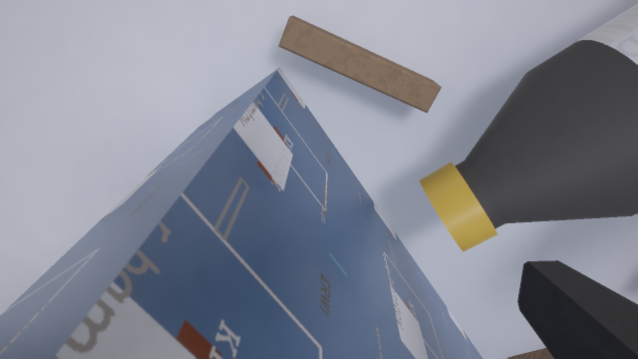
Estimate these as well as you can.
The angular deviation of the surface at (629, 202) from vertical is 57°.
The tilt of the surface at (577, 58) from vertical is 9°.
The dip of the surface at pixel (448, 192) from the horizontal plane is 54°.
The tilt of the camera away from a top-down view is 25°.
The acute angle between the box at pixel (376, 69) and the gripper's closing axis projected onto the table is 24°.
